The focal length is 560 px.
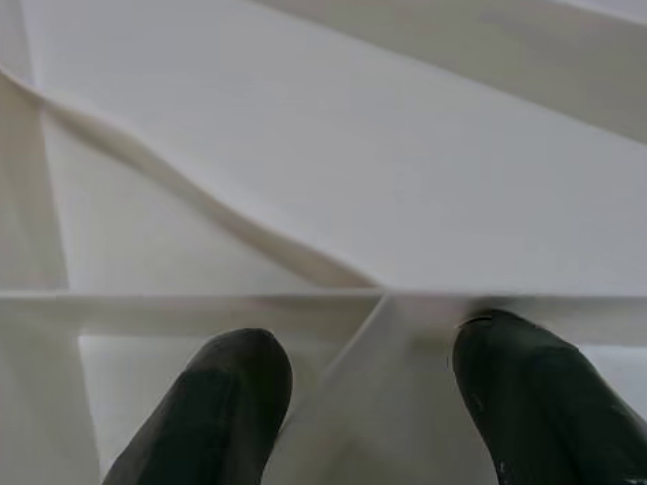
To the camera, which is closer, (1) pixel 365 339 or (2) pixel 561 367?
(2) pixel 561 367

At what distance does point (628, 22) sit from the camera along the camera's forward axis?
0.114m

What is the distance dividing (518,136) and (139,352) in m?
0.098

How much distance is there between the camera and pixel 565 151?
120 millimetres

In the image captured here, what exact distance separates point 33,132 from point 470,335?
0.432 ft

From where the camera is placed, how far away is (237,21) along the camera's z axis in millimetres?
157

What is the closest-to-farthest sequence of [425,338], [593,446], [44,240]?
[593,446], [425,338], [44,240]

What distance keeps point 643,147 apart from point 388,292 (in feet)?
0.207

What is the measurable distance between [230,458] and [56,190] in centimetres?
11.1

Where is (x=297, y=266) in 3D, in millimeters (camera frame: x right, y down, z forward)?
(-6, 5, 119)

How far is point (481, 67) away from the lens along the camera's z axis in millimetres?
131

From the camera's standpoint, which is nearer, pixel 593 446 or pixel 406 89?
pixel 593 446

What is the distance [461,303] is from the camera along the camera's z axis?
10.4cm

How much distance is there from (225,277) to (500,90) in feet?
0.251

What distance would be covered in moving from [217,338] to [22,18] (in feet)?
0.444

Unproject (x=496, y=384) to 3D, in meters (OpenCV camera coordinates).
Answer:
(0.026, 0.021, 0.082)

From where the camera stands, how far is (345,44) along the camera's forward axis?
147 mm

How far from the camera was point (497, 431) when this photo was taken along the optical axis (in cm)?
8.1

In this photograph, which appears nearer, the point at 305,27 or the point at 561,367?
the point at 561,367

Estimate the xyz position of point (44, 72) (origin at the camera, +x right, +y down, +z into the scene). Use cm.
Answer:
(-8.0, -4.9, 16.0)

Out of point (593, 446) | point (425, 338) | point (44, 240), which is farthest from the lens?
point (44, 240)

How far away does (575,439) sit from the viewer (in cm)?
6.3

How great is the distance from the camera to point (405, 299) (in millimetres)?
104
